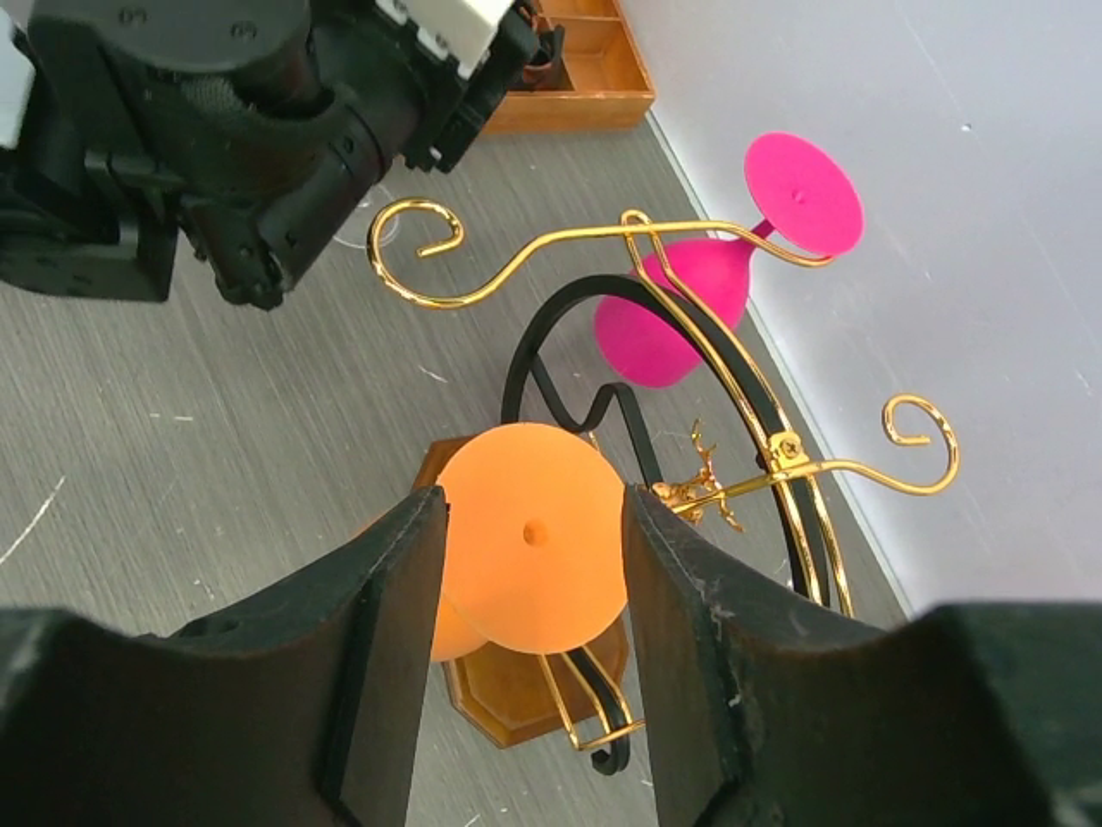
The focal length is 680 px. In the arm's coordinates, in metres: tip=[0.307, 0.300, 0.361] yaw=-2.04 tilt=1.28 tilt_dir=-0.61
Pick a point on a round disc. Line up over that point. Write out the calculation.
Round disc: pixel (534, 564)
Where the gripper would land: (330, 623)
Error right in the picture ≈ 0.027 m
Error up in the picture ≈ -0.002 m
Picture right, in the arm's axes = (cos(yaw), sin(yaw)) = (cos(-2.04), sin(-2.04)) = (-0.452, -0.892)
Picture up, in the arm's axes = (-sin(yaw), cos(yaw)) = (0.892, -0.452)
Move = error right × picture right + error up × picture up = 0.027 × (-0.452, -0.892) + (-0.002) × (0.892, -0.452) = (-0.014, -0.023) m
New position = tip + move = (0.307, 0.300) + (-0.014, -0.023) = (0.293, 0.277) m
Length of the move = √((-0.014)² + (-0.023)²) = 0.027 m
Lined up before moving (within 0.02 m)? 0.027 ≥ 0.02, so no
